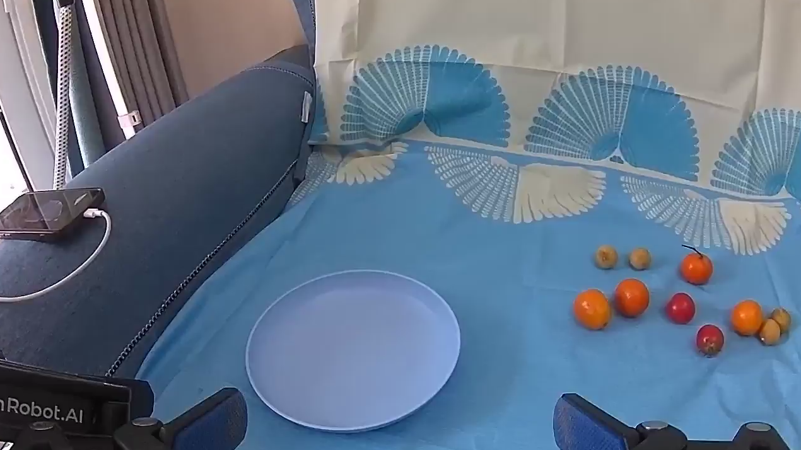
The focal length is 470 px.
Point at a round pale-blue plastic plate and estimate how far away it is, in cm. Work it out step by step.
Pixel: (351, 351)
Edges: (246, 351), (458, 351)
Span in the image = 458 - 246 = 212 px
Physical span ≈ 19.2 cm
Distance from the camera = focal length × physical span / span in the image = 470 × 19.2 / 212 = 42.6 cm
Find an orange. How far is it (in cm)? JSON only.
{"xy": [590, 306], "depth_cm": 42.7}
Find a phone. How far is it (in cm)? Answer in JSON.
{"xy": [40, 215], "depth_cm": 36.8}
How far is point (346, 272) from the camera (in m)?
0.487
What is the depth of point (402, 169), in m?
0.650
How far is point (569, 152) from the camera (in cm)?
64.7
